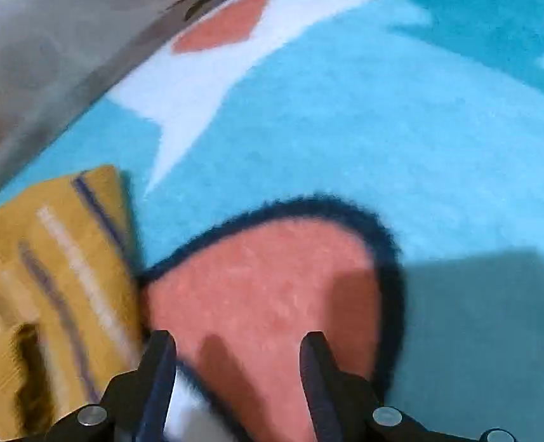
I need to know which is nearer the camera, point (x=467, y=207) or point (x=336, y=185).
point (x=467, y=207)
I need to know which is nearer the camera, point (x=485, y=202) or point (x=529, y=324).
point (x=529, y=324)
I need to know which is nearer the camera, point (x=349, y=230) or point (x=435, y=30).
point (x=349, y=230)
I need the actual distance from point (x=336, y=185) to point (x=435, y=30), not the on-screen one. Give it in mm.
103 millimeters
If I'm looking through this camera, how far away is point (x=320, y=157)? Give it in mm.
162 millimeters
